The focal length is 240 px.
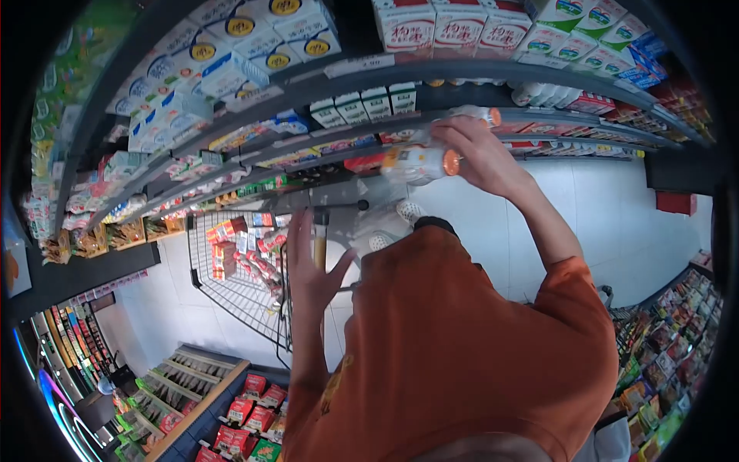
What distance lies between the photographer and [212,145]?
0.559 metres

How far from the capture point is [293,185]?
1227 millimetres

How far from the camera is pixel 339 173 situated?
1.298 metres

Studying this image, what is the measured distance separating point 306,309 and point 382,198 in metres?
1.083

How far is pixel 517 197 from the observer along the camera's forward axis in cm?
27.7

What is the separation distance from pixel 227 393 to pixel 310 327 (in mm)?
1791

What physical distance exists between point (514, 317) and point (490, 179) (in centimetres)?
17.6

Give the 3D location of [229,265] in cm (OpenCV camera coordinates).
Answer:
(-69.7, 14.8, 106.2)

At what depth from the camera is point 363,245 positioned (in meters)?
1.454

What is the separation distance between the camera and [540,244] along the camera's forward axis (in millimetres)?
305

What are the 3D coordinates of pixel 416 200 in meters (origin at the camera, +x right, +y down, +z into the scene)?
(0.285, -0.207, 1.342)

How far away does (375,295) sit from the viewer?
0.395m

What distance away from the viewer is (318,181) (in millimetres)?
1296

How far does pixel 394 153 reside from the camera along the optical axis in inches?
12.10

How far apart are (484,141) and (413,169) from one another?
102 millimetres

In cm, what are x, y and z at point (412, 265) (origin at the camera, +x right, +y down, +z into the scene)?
(8.5, 5.2, 43.1)
